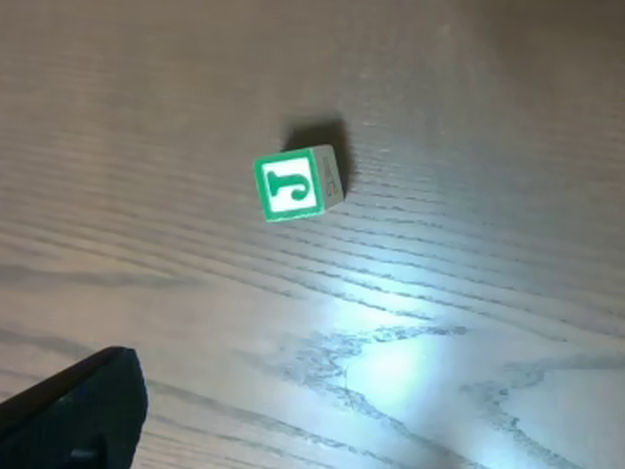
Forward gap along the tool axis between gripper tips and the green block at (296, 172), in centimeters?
15.1
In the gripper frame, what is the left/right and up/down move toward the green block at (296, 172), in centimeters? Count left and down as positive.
[+4.2, +3.2]
